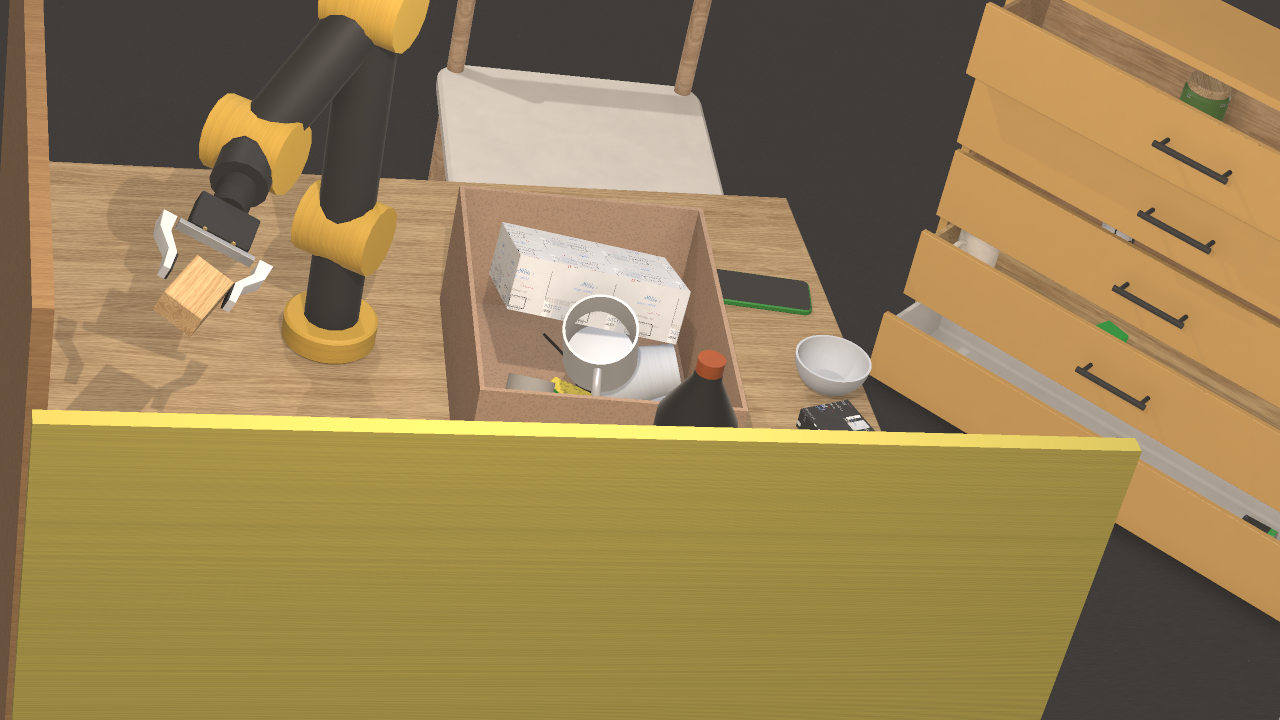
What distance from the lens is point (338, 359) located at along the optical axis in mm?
3193

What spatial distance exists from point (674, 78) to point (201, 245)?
222.3cm

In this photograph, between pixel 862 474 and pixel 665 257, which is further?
pixel 665 257

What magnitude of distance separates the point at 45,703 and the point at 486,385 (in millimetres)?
817

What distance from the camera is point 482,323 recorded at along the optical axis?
331.7 centimetres

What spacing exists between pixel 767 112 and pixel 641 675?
9.323ft

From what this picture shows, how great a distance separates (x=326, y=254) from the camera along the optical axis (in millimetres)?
3125

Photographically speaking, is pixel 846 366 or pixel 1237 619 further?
pixel 1237 619

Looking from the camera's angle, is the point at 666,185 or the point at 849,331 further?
the point at 849,331

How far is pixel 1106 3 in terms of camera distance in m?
4.355

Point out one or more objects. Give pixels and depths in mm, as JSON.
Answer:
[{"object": "block", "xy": [193, 295], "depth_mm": 2781}]

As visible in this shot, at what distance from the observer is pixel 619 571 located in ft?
8.505

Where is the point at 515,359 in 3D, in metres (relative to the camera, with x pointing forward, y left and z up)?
(3.270, 0.150, 0.001)

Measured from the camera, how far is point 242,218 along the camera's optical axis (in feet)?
9.475

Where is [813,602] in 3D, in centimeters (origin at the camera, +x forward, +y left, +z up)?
(266.8, -17.1, -23.9)

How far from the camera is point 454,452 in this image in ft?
8.077

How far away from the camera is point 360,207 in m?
3.095

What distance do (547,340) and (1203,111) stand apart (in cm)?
146.8
